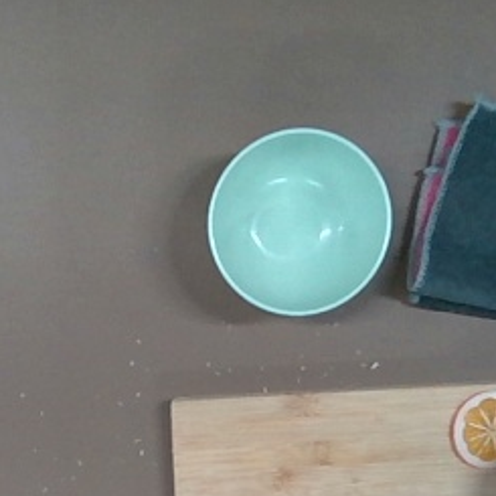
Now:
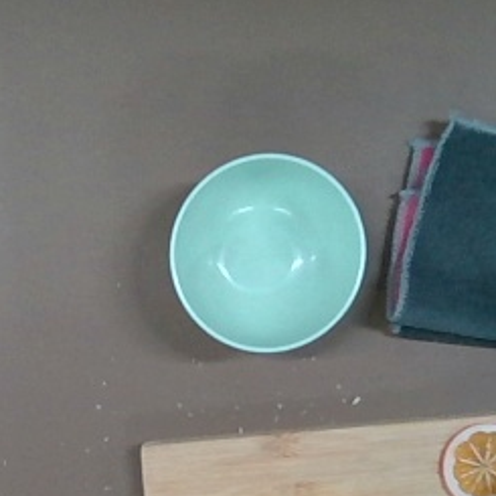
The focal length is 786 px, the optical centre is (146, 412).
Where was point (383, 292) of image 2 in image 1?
[405, 263]
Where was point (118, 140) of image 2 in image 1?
[160, 111]
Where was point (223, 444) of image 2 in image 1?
[248, 402]
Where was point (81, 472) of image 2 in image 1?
[114, 424]
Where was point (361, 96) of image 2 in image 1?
[392, 76]
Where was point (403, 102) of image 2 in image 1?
[431, 83]
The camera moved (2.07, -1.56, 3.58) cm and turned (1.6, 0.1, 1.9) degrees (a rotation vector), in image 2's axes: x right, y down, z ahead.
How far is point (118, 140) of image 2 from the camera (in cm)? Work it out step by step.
Same point in image 1: (160, 111)
Lens distortion: small
Corrected for the turn = (160, 111) rotated by (-1.6, -0.1, -1.9) degrees = (149, 136)
Parallax in x = 149 − 118 = 31 px
Pixels from centre = 149 − 146 = 3 px
Depth = (focal length × move right − pixels from centre × move ahead) / parallax = (786 × 2.07 − 3 × 3.58) / 31 = (1627.02 − 10.74) / 31 = 1616.28 / 31 = 52.1 cm
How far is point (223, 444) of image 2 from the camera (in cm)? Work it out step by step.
Same point in image 1: (248, 402)
Lens distortion: small
Corrected for the turn = (248, 402) rotated by (-1.6, -0.1, -1.9) degrees = (247, 421)
Parallax in x = 247 − 223 = 24 px
Pixels from centre = 247 − 146 = 101 px
Depth = (focal length × move right − pixels from centre × move ahead) / parallax = (786 × 2.07 − 101 × 3.58) / 24 = (1627.02 − 361.58) / 24 = 1265.44 / 24 = 52.7 cm
